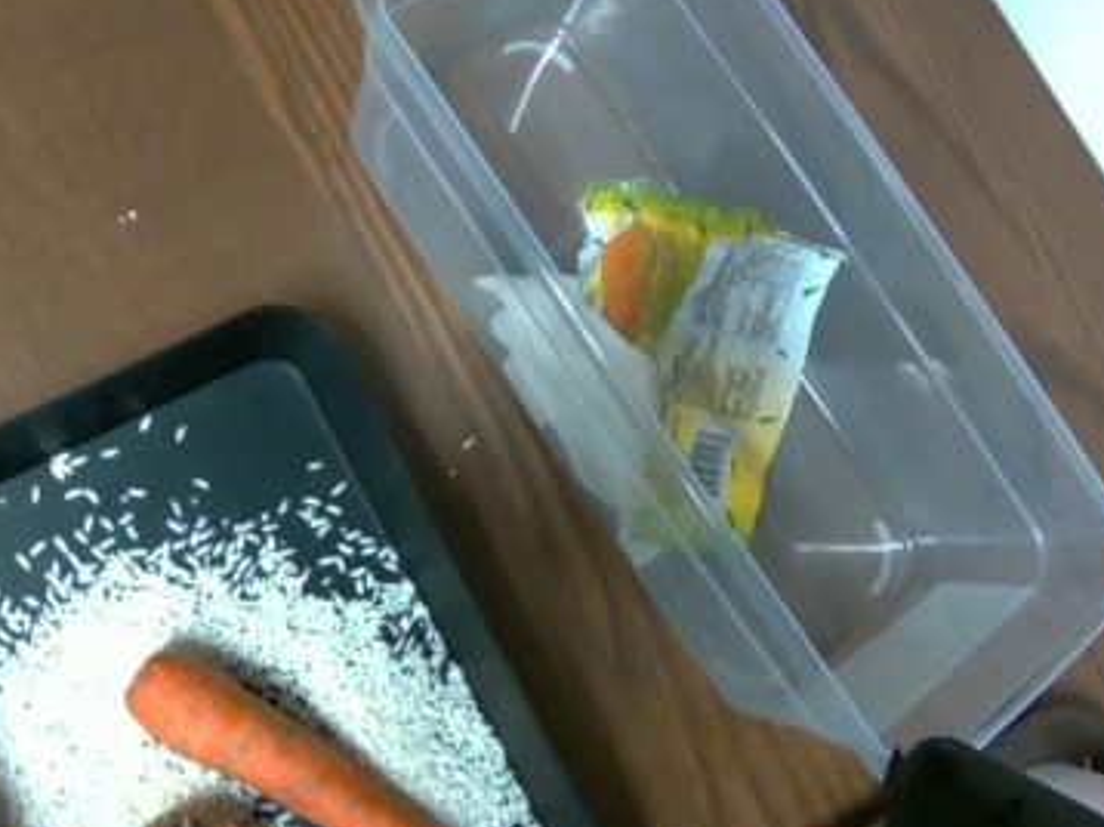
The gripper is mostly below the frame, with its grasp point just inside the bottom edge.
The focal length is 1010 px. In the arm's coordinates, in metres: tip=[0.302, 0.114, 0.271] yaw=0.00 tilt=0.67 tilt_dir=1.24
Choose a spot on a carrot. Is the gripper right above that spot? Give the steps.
Carrot: at (195, 705)
Where the gripper would land: (223, 662)
Error right in the picture ≈ -0.010 m
Error up in the picture ≈ -0.012 m
Picture right, in the arm's axes = (cos(yaw), sin(yaw)) = (cos(0.00), sin(0.00)) = (1.000, 0.000)
Picture up, in the arm's axes = (-sin(yaw), cos(yaw)) = (0.000, 1.000)
Move = error right × picture right + error up × picture up = -0.010 × (1.000, 0.000) + (-0.012) × (0.000, 1.000) = (-0.010, -0.012) m
New position = tip + move = (0.302, 0.114) + (-0.010, -0.012) = (0.292, 0.102) m
Length of the move = √((-0.010)² + (-0.012)²) = 0.016 m
Lined up (within 0.02 m)? 0.016 < 0.02, so yes
